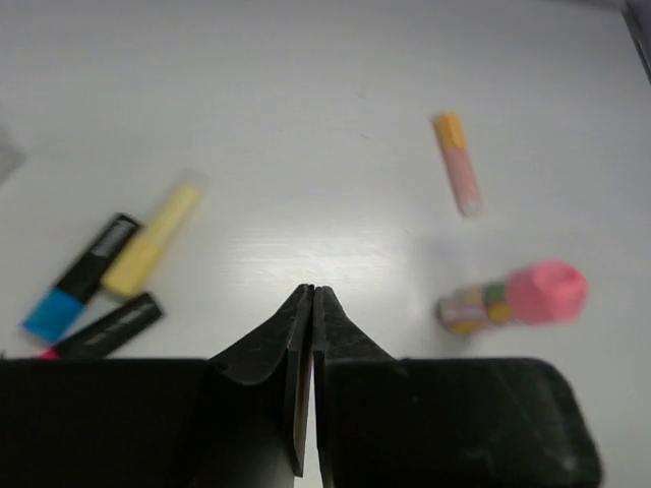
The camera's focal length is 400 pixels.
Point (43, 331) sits 0.268 m from the camera.
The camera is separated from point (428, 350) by 0.352 m.
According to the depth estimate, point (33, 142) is 0.317 m from the camera.
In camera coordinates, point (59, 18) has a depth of 0.357 m.
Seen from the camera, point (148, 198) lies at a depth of 0.328 m.
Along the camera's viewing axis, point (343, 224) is 0.368 m out.
